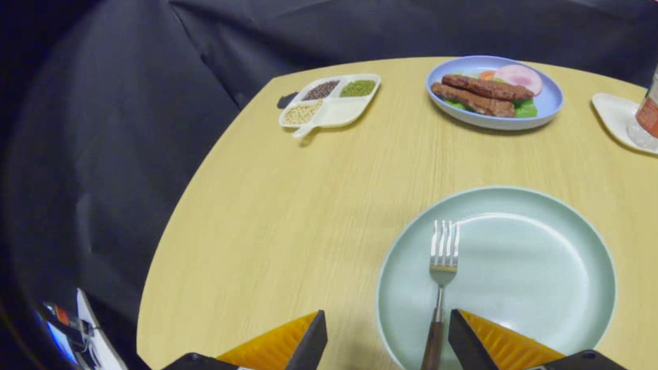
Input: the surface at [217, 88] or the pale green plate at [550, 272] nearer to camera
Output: pale green plate at [550, 272]
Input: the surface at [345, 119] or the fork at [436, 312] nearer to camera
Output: fork at [436, 312]
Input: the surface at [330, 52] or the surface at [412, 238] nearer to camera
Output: surface at [412, 238]
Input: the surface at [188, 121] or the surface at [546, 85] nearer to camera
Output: surface at [546, 85]
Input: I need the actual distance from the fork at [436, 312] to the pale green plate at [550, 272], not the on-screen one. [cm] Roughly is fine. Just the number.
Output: 11
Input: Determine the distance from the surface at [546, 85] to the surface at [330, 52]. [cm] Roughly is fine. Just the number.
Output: 56
